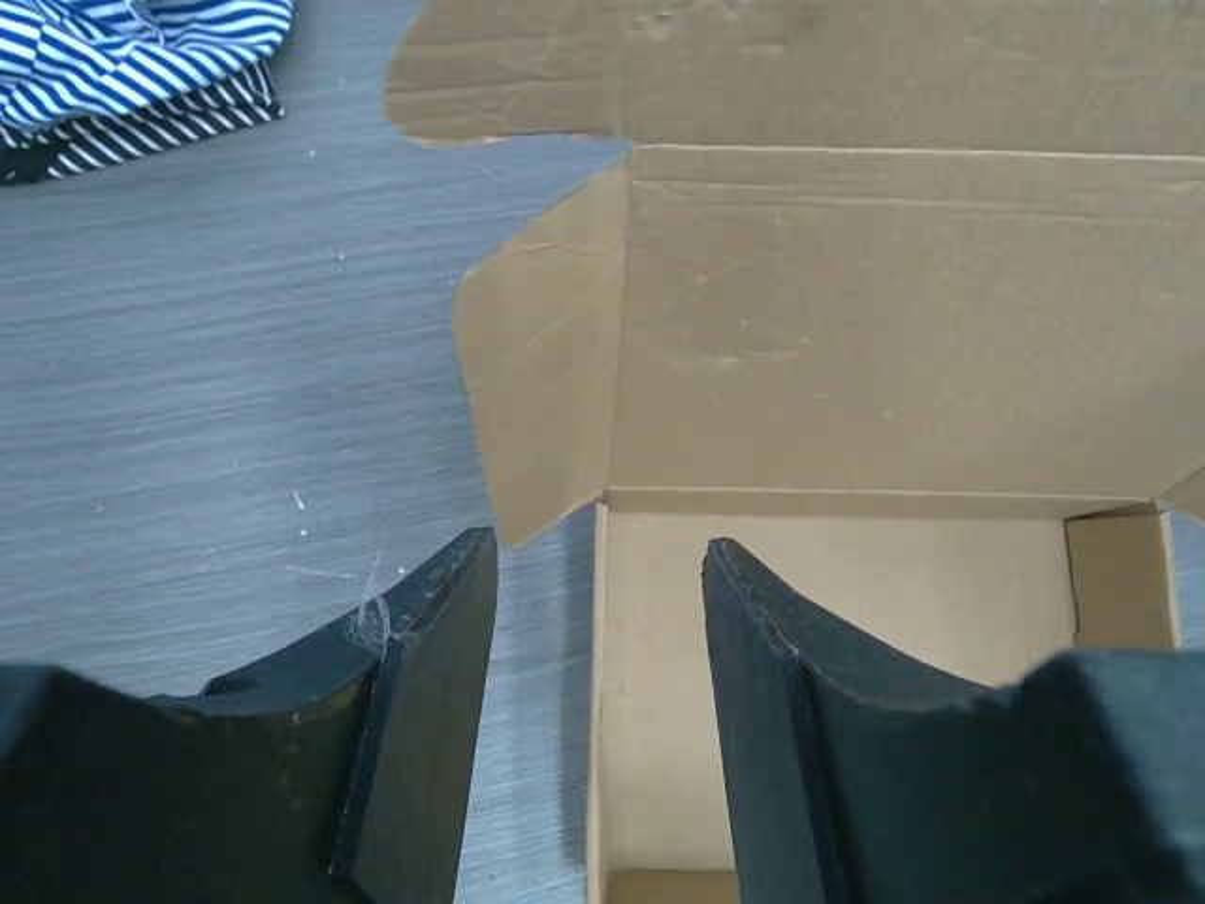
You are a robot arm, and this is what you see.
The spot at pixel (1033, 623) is 1.9 cm above the table.
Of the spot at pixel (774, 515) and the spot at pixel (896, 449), the spot at pixel (896, 449) is higher.
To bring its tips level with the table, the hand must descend 25.2 cm.
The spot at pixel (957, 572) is 1.8 cm above the table.
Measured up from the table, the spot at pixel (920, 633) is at 1.6 cm.
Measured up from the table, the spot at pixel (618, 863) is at 0.0 cm.
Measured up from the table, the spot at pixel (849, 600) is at 1.5 cm.
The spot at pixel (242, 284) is 0.0 cm above the table.
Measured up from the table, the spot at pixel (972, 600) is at 1.8 cm.
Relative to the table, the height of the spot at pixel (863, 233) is 23.6 cm.
